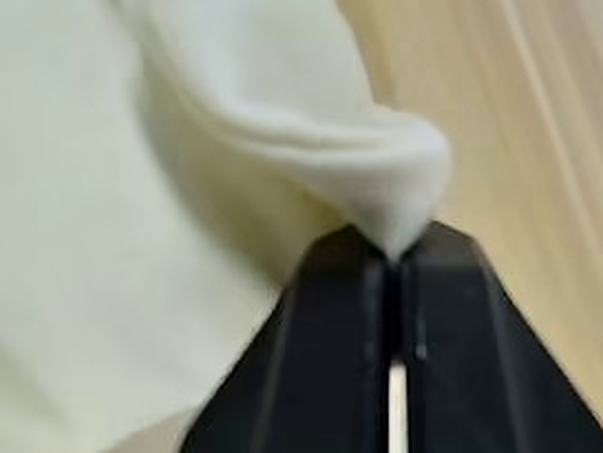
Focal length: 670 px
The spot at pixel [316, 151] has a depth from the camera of 3.1 inches.
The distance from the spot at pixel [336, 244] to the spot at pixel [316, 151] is 0.5 inches.
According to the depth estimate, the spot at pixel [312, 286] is 2.8 inches from the camera.
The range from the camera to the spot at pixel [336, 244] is 3.0 inches.
